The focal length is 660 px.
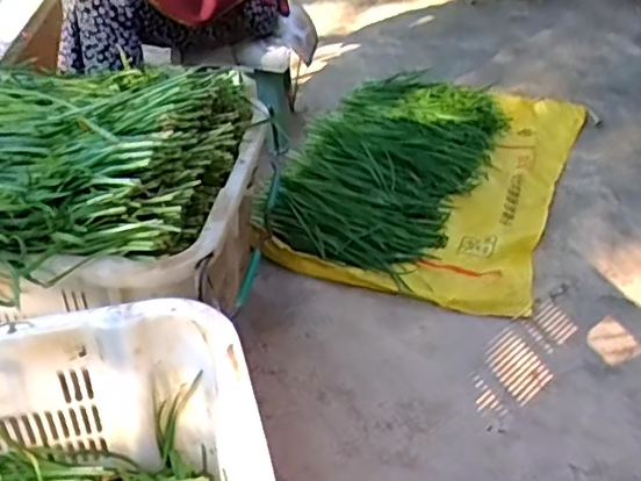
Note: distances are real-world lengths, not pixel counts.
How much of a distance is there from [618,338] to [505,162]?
1.773 ft

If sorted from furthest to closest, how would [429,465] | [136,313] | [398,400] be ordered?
[398,400] → [429,465] → [136,313]

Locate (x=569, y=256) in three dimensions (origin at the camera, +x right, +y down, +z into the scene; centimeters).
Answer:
(47.0, 3.0, 124.4)

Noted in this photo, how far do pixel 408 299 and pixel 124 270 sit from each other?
574 mm

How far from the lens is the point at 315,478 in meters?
0.87

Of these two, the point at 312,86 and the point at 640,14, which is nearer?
the point at 312,86

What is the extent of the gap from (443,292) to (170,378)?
0.61 metres

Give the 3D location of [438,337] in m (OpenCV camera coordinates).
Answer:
(0.189, 0.155, 1.056)

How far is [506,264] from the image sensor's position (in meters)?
1.22

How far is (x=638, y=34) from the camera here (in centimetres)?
209.7

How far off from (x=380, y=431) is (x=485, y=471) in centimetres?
15.1

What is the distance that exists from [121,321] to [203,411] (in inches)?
5.20

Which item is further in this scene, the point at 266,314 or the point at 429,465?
the point at 266,314

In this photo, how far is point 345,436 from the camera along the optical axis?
0.93 m

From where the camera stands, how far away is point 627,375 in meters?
1.01

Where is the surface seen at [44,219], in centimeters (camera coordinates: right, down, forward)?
(-27.6, -2.2, 66.1)

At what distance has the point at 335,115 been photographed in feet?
5.00

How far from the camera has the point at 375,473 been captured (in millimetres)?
877

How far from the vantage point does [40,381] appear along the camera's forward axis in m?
0.63

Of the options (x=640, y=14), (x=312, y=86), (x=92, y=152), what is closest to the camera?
(x=92, y=152)

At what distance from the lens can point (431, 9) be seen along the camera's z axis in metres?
2.15

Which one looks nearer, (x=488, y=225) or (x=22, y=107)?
(x=22, y=107)

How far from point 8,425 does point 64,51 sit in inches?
31.72
